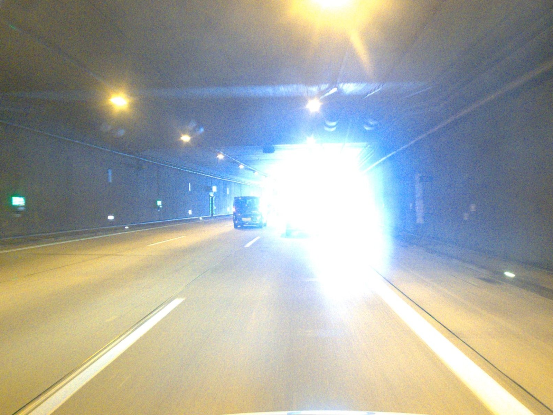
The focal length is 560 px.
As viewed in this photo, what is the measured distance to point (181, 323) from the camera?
7232mm

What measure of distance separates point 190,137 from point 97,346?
77.7 ft

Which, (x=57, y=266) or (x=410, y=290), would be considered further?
(x=57, y=266)

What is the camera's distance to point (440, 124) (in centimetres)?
1904

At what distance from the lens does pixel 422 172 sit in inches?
936

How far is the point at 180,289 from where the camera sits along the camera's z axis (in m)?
10.0

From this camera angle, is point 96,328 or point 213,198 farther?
point 213,198

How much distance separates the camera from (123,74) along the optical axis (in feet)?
52.1

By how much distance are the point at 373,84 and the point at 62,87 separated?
978cm

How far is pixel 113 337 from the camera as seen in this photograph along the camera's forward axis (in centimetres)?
645

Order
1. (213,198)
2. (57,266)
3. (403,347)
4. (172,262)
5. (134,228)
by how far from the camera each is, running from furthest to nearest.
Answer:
(213,198), (134,228), (172,262), (57,266), (403,347)

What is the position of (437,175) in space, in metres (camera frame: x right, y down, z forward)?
(6.20, -1.19, 21.21)

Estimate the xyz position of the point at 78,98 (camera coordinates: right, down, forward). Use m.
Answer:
(-7.12, -3.76, 20.41)

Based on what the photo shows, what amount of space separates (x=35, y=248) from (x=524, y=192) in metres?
14.9

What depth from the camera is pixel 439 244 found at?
19727mm

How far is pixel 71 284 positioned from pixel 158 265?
149 inches

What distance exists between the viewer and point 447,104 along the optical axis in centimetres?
1709

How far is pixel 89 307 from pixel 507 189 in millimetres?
10456

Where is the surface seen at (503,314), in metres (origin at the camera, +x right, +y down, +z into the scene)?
(3.27, 1.47, 7.90)

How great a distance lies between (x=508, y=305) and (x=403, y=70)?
9.07 metres

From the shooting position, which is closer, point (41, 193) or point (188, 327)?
point (188, 327)

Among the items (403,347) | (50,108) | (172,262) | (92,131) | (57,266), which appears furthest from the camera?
(92,131)

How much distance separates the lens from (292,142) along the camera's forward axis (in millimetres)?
34891
